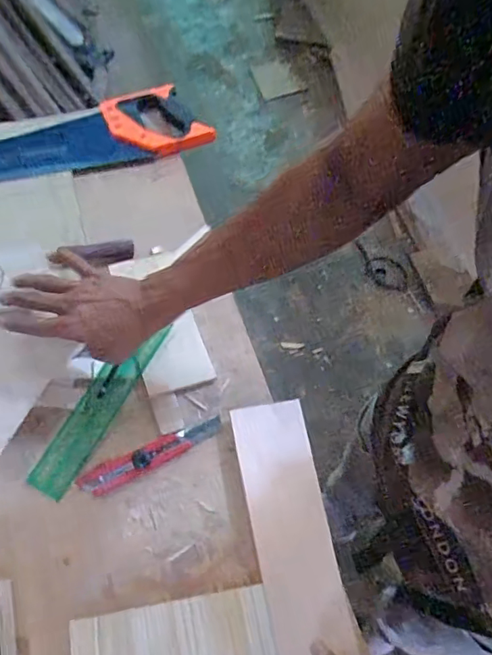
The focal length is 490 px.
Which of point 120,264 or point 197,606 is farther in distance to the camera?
point 120,264

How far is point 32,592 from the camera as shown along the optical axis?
49.0 cm

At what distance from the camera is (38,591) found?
491mm

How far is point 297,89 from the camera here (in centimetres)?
215.2

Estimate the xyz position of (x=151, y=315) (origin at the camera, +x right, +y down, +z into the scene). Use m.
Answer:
(-0.098, -0.009, 0.508)

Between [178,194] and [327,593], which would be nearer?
[327,593]

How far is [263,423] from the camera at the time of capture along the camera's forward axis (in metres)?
0.59

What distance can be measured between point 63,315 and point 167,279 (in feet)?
0.38

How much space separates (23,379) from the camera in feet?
1.91

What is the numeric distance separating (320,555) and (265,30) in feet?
7.21

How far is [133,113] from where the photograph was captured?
2.642 feet

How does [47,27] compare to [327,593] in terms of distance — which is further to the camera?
[47,27]

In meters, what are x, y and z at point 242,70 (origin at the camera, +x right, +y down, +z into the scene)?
(-0.021, -1.003, 2.131)

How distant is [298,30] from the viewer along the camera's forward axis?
2165mm

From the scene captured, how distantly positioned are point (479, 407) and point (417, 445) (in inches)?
4.10

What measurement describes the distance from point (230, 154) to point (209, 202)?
20.6 centimetres

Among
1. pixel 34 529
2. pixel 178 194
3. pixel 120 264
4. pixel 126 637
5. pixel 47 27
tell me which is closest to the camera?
pixel 126 637

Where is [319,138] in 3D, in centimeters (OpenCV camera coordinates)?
(27.1, -69.0, 197.5)

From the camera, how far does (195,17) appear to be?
2.35 meters

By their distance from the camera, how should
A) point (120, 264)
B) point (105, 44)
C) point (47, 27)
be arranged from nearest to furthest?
point (120, 264)
point (47, 27)
point (105, 44)

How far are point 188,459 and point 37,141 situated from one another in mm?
533

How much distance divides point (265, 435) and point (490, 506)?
0.32m

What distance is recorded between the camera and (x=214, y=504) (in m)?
0.55
